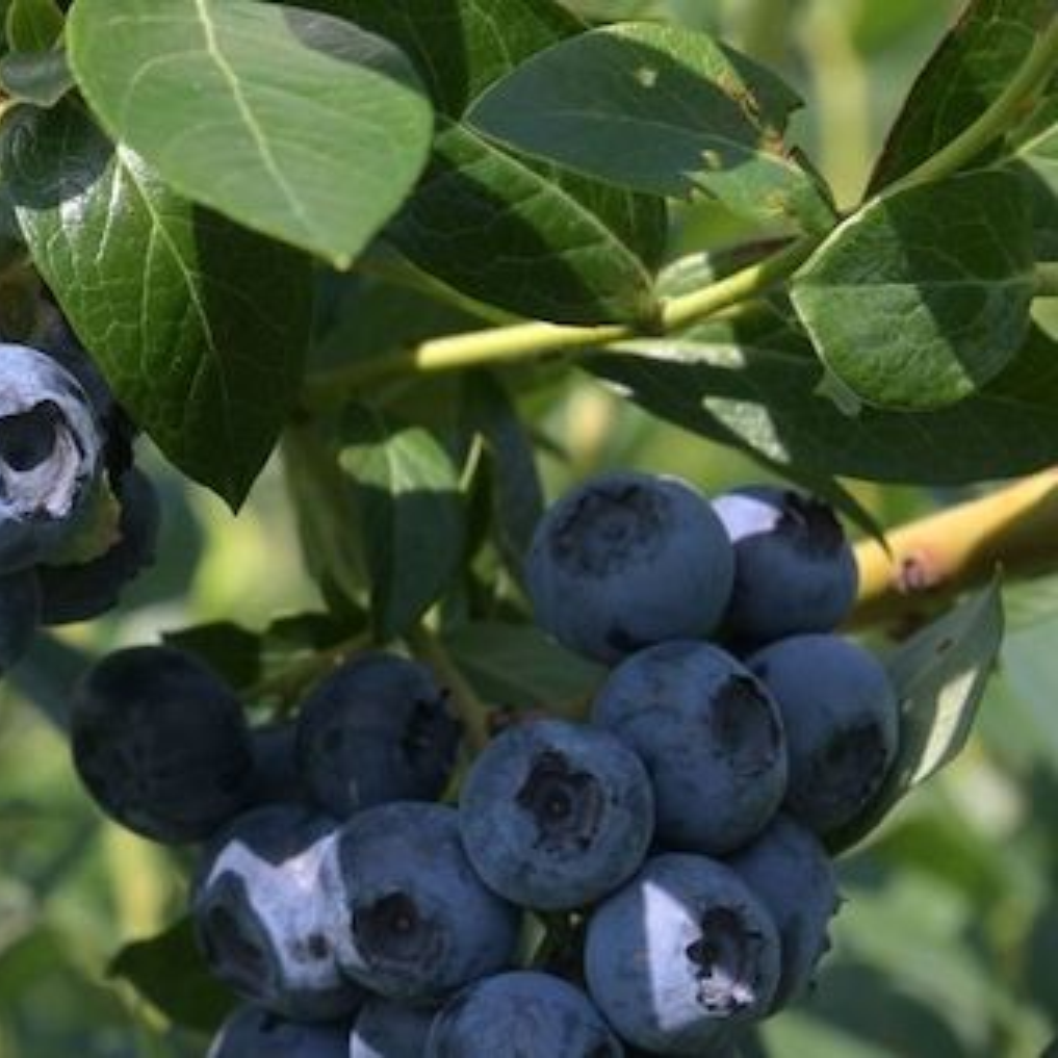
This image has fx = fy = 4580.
Which lies at the greater depth: the green leaf near 163,294 or the spot at pixel 900,566?
Answer: the spot at pixel 900,566
Compute the depth of the spot at pixel 809,553 in camera coordinates. Measure in inches.
Answer: 14.2 in
Distance of the spot at pixel 716,797 from the lens, in inches?
Answer: 13.3 in
